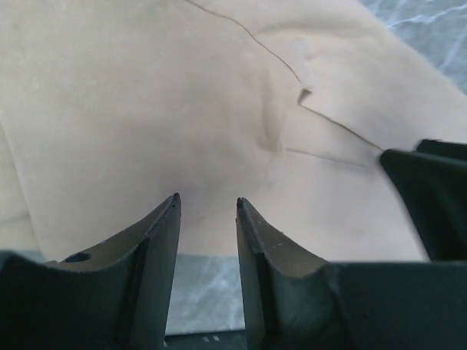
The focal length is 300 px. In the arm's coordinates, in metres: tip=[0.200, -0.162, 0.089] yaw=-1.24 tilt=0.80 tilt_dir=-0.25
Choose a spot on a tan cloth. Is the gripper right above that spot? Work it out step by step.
Tan cloth: at (138, 93)
Where the gripper would land: (158, 168)
Gap right in the image ≈ -0.012 m
Gap up in the image ≈ 0.053 m
Image right, in the arm's axes = (cos(yaw), sin(yaw)) = (cos(-1.24), sin(-1.24)) = (0.325, -0.946)
Image up, in the arm's axes = (-sin(yaw), cos(yaw)) = (0.946, 0.325)
Move = gap right * image right + gap up * image up = -0.012 * (0.325, -0.946) + 0.053 * (0.946, 0.325) = (0.046, 0.029) m
New position = tip + move = (0.200, -0.162) + (0.046, 0.029) = (0.246, -0.133) m
Distance to move = sqrt(0.046^2 + 0.029^2) = 0.054 m
Lined up (within 0.02 m)? 0.054 >= 0.02, so no
